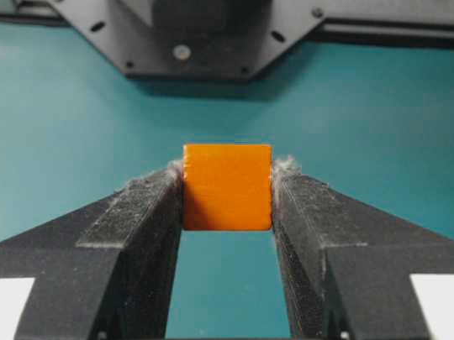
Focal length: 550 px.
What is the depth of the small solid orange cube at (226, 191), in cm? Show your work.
Actual size ≈ 2.5 cm
Edge pixels: (226, 144), (226, 230)
Apparent size = 230 - 144 = 86 px
Depth = focal length × actual size / apparent size = 550 × 2.5 / 86 = 16.0 cm
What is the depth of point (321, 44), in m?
0.388
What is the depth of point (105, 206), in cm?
11.0
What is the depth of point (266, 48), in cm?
35.5
